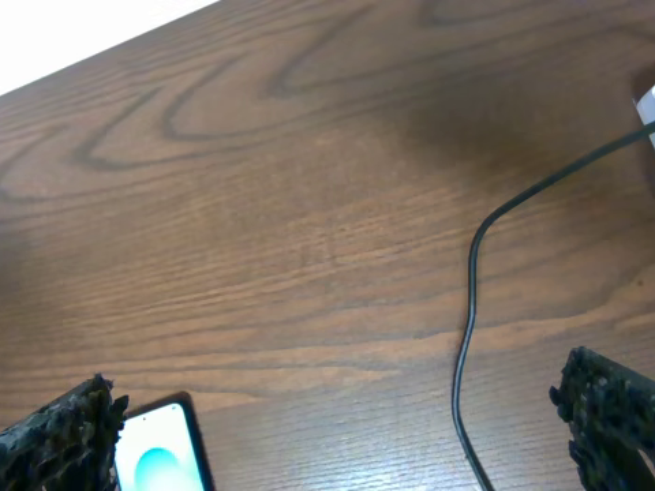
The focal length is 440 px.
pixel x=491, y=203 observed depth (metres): 0.31
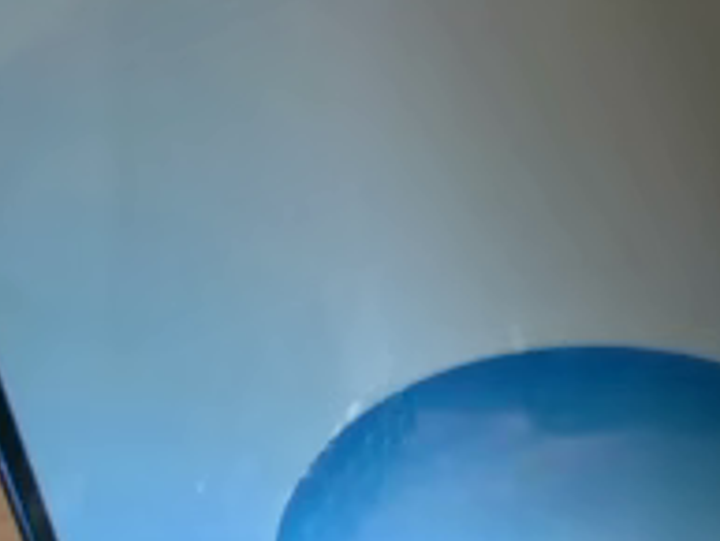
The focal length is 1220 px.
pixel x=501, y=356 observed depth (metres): 0.07
